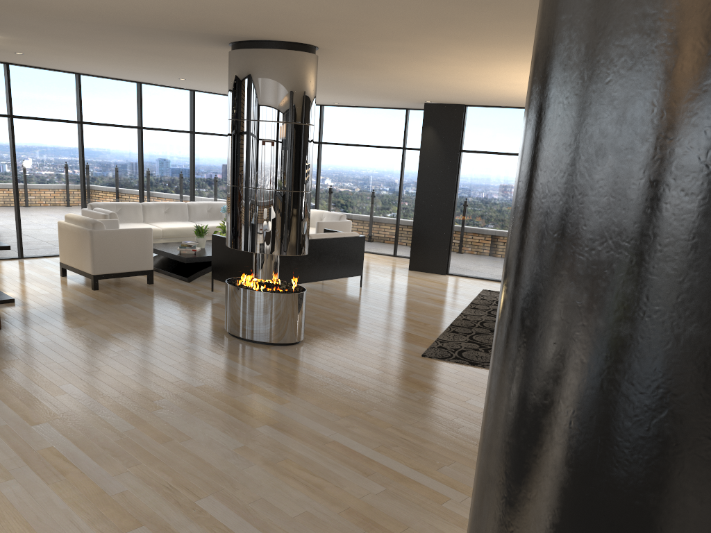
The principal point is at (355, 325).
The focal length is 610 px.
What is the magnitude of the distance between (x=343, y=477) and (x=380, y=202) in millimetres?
8845

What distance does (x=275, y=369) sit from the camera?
533 centimetres

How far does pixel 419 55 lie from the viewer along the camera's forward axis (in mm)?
5471

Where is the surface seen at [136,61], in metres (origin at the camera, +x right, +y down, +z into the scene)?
(-2.61, -3.15, 7.32)

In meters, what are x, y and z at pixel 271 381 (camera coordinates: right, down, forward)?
(-0.70, 0.46, 5.05)

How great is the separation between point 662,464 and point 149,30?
5.54 metres

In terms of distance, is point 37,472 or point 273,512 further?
point 37,472

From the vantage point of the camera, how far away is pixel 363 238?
8.71 meters

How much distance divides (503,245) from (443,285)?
1.36 metres

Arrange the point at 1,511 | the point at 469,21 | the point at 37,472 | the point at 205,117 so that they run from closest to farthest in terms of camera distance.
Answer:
the point at 1,511
the point at 37,472
the point at 469,21
the point at 205,117

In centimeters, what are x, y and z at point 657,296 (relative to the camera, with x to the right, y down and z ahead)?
(43, -4, 88)

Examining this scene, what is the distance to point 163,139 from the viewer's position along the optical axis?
10433 mm

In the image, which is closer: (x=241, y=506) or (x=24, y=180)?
(x=241, y=506)

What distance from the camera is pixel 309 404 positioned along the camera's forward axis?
4636 millimetres

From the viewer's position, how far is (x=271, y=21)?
4479 mm

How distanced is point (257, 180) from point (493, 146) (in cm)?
538

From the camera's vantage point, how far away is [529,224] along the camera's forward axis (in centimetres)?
101

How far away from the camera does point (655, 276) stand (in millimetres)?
874

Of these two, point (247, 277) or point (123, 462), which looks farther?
point (247, 277)

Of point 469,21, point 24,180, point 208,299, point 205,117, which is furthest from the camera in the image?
point 205,117

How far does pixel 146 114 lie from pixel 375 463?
27.7 ft

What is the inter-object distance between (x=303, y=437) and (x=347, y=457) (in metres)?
0.38

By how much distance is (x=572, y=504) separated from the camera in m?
1.00
